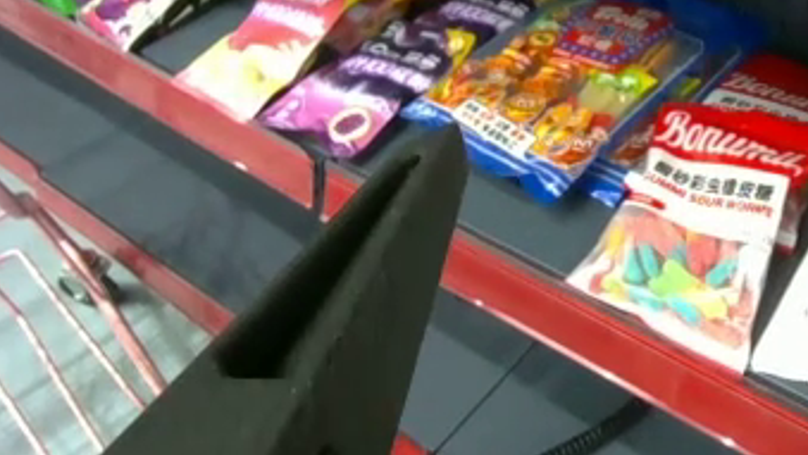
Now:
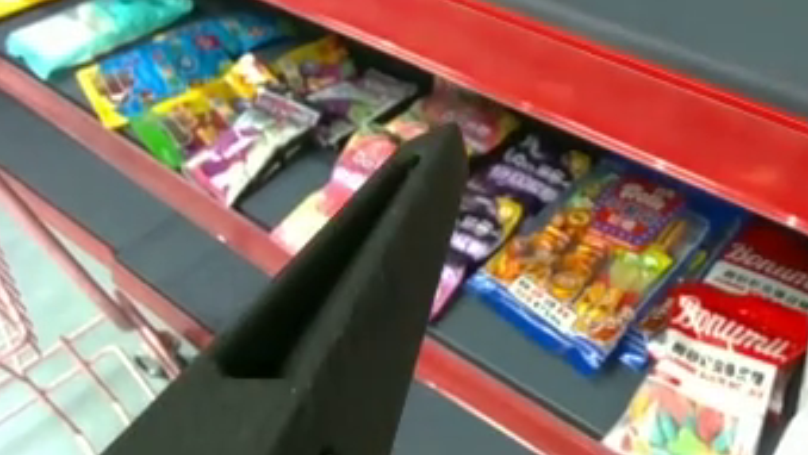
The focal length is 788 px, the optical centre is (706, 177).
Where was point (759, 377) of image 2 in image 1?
[766, 192]
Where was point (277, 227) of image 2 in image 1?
[183, 70]
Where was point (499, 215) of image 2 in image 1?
[448, 48]
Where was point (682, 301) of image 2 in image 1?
[668, 118]
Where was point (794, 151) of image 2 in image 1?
out of view
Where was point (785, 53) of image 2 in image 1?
out of view
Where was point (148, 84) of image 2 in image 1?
out of view
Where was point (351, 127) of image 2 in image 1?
out of view
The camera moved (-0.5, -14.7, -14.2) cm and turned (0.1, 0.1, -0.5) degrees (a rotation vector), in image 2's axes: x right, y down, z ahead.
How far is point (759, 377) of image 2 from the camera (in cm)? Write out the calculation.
Same point in image 1: (766, 192)
Lens distortion: small
Corrected for the turn = (766, 192) rotated by (-0.1, -0.1, 0.5) degrees = (764, 194)
Shift in y = 194 - 377 = -183 px
Pixels from centre = 194 - 177 = 17 px
Depth = (focal length * move down - pixels from centre * move ahead) / shift = (788 * (-14.7) - 17 * (-14.2)) / (-183) = (-11583.6 - (-241.4)) / (-183) = -11342.2 / (-183) = 62.0 cm
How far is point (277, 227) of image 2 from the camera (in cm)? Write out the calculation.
Same point in image 1: (183, 70)
Lens distortion: small
Corrected for the turn = (183, 70) rotated by (-0.1, -0.1, 0.5) degrees = (182, 67)
Shift in y = 67 - 227 = -160 px
Pixels from centre = 67 - 177 = -110 px
Depth = (focal length * move down - pixels from centre * move ahead) / shift = (788 * (-14.7) - (-110) * (-14.2)) / (-160) = (-11583.6 - 1562) / (-160) = -13145.6 / (-160) = 82.2 cm
